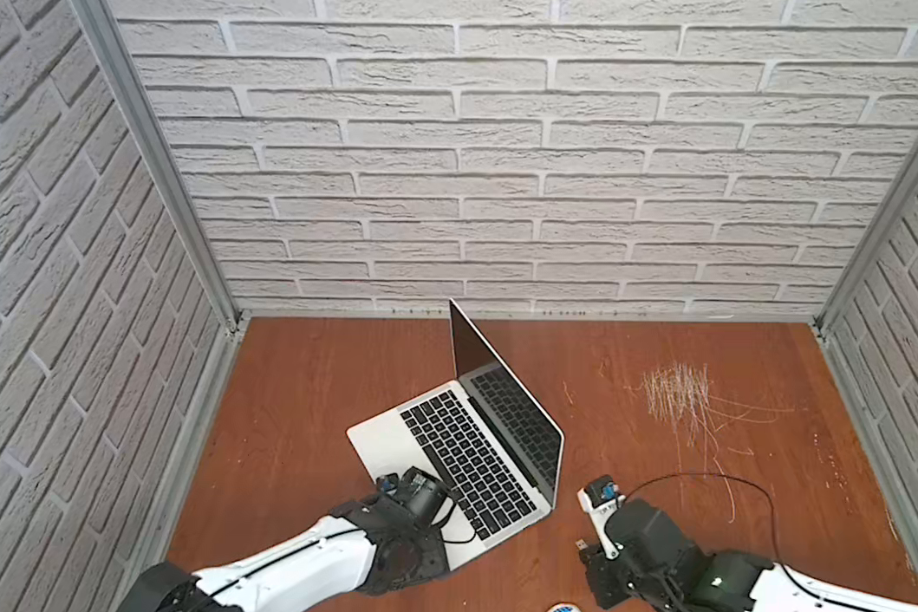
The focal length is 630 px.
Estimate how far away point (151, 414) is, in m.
1.004
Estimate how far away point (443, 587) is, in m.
0.894
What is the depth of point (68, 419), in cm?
79.9
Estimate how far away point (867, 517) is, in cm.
97.6
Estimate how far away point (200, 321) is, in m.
1.171
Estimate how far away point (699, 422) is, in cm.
107.8
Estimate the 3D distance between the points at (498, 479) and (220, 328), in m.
0.667
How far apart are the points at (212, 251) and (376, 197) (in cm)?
33.0
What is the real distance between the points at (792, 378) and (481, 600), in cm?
69.6
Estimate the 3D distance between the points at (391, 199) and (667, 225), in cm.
48.5
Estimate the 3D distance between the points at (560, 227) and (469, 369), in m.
0.301
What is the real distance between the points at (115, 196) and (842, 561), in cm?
118.6
